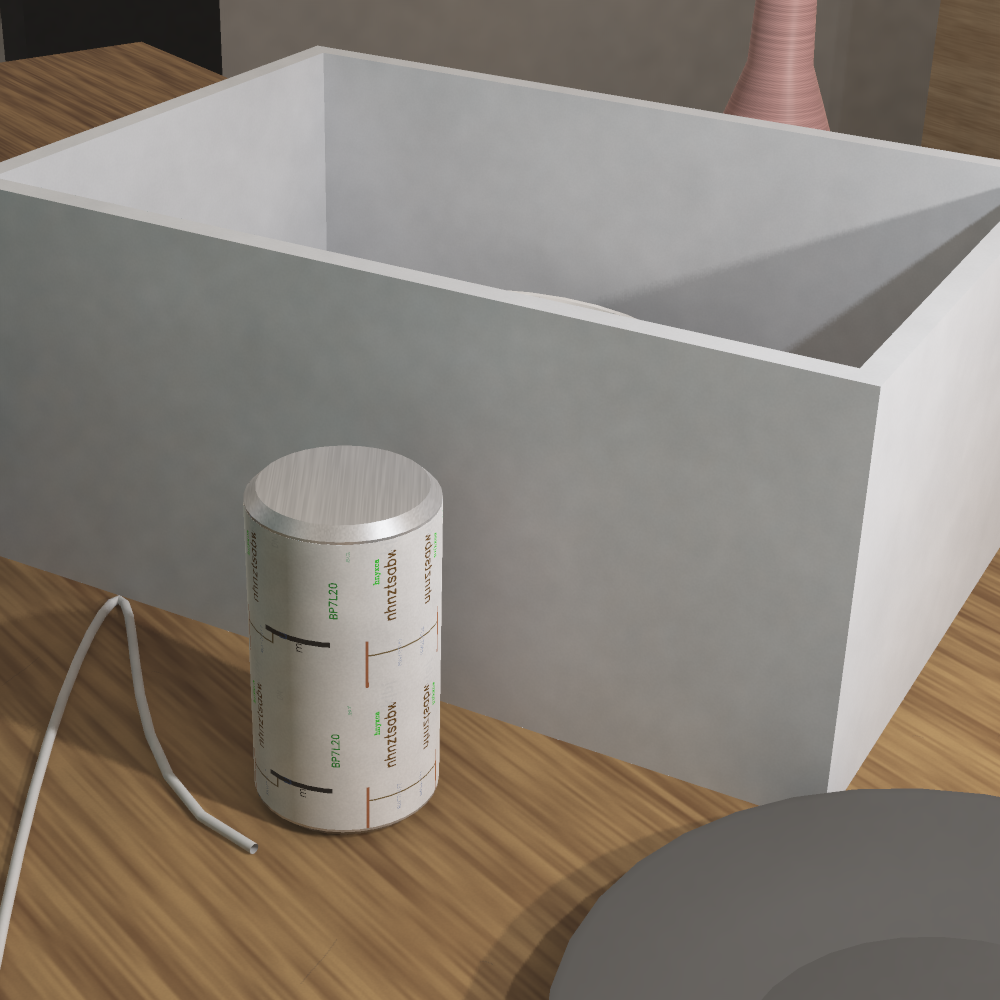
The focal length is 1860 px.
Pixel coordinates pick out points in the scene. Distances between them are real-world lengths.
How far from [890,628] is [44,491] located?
353mm

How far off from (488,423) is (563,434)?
0.03 meters

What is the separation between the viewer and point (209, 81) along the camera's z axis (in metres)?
1.51

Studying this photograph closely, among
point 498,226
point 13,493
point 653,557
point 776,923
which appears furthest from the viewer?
point 498,226

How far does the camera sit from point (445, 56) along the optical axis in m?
3.71

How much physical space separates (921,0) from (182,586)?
365.7 centimetres

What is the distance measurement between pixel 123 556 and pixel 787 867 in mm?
315

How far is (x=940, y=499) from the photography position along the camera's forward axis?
0.70 metres

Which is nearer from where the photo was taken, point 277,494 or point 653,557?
point 277,494

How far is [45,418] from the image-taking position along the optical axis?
30.12 inches

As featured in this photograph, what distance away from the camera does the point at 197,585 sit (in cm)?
76.1

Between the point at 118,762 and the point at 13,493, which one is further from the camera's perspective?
the point at 13,493

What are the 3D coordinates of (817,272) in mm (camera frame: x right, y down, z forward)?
(145, -104, 847)

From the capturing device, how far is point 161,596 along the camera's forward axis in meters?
0.77

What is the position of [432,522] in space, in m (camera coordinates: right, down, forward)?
(-0.022, 0.007, 0.607)

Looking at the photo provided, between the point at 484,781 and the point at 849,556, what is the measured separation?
0.528ft

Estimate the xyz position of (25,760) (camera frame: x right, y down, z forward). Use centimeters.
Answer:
(-17.3, 9.5, 68.0)

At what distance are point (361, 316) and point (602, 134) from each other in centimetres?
25.1

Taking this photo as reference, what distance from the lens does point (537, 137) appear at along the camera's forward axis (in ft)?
2.92

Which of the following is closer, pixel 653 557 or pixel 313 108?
pixel 653 557

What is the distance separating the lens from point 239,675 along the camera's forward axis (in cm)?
73.4

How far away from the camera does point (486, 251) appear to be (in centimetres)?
92.8

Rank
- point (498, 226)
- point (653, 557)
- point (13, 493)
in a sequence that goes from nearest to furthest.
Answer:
point (653, 557), point (13, 493), point (498, 226)
